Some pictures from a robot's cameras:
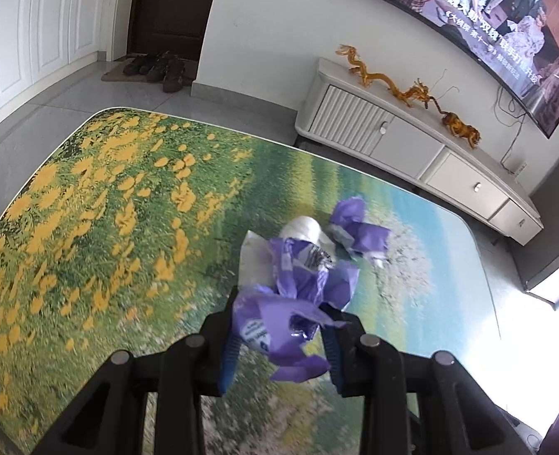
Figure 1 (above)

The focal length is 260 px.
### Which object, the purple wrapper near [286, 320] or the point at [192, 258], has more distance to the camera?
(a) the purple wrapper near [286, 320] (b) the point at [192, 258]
b

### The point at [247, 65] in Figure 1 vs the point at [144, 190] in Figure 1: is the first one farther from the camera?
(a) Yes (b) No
a

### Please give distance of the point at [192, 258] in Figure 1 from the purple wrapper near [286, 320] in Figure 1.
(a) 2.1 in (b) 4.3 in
b

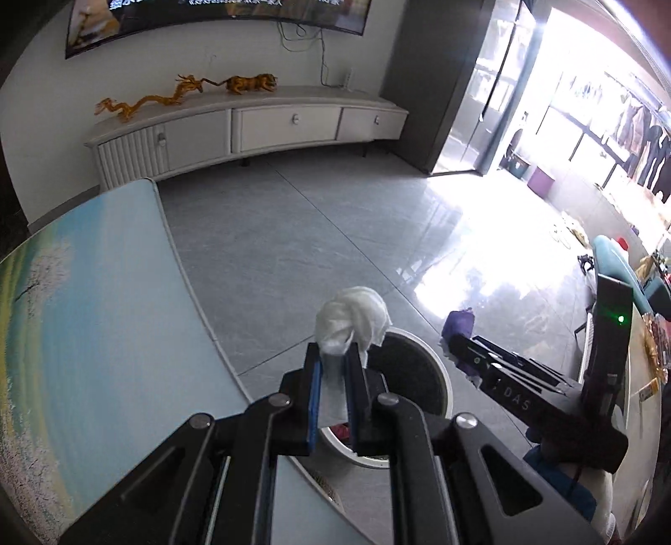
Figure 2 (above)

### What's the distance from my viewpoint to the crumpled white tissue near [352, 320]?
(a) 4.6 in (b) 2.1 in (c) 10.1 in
a

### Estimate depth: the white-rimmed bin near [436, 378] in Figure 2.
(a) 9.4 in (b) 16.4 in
b

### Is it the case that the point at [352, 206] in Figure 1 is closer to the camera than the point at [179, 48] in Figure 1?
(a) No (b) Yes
b

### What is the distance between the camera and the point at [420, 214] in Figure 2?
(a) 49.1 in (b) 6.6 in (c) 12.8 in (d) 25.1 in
a

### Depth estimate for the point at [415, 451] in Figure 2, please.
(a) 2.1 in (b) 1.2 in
a

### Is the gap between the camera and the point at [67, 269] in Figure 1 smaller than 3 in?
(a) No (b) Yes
a

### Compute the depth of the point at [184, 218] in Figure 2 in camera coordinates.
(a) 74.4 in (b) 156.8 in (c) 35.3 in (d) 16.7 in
c

